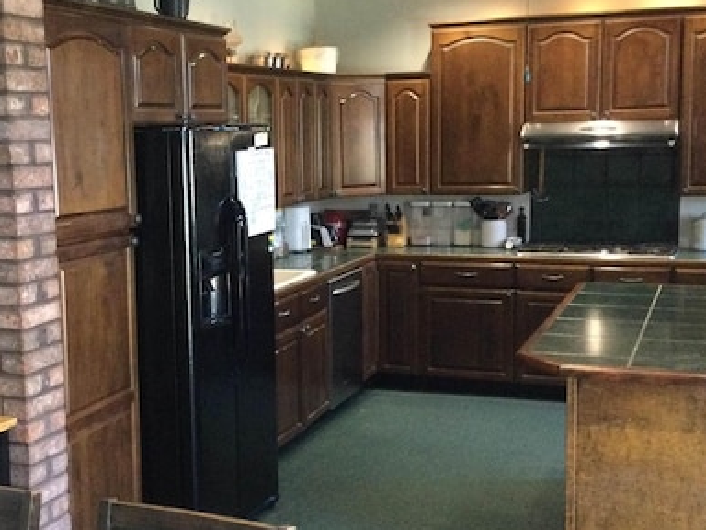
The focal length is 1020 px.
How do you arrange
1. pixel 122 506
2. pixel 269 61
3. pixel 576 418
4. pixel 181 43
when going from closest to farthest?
pixel 122 506, pixel 576 418, pixel 181 43, pixel 269 61

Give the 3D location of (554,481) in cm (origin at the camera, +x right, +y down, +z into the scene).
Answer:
(95, 102, 485)

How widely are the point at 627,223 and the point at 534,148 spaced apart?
786 millimetres

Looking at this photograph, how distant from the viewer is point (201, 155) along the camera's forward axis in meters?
3.75

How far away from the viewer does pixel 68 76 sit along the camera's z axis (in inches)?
128

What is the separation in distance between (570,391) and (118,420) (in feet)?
5.37

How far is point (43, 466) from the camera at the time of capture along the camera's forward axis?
3115 millimetres

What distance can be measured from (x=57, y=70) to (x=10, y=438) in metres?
1.16

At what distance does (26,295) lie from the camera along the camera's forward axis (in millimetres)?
3000

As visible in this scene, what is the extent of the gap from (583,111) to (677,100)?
0.53 metres

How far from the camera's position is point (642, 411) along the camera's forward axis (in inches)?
117

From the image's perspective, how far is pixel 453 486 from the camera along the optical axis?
15.7ft

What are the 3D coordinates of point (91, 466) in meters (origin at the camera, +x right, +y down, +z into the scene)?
(-0.91, 0.70, 3.48)

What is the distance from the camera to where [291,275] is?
552 centimetres

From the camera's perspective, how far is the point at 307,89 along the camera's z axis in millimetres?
6219

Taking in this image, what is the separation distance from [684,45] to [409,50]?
178cm

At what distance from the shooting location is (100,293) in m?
3.50

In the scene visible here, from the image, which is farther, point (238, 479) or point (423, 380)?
point (423, 380)

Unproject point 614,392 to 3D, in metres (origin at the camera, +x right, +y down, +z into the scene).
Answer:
(0.75, 0.37, 2.98)

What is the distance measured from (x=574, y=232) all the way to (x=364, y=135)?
4.94ft

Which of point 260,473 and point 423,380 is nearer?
point 260,473

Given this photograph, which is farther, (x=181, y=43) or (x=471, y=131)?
(x=471, y=131)

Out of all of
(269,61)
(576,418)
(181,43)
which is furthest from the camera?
(269,61)
